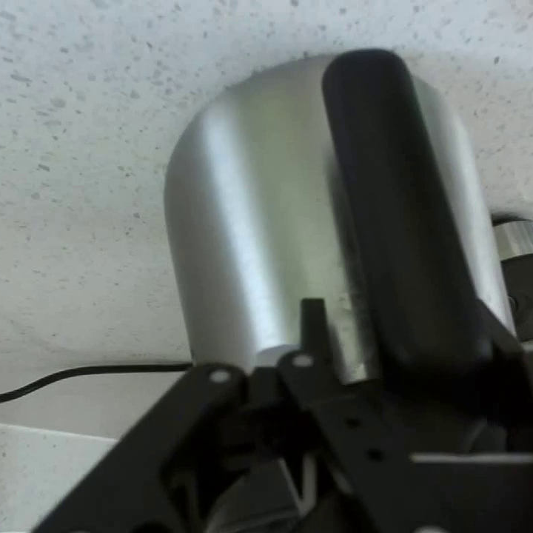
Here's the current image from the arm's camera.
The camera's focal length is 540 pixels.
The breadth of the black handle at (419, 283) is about 3.0 cm.
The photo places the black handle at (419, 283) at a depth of 14.9 cm.
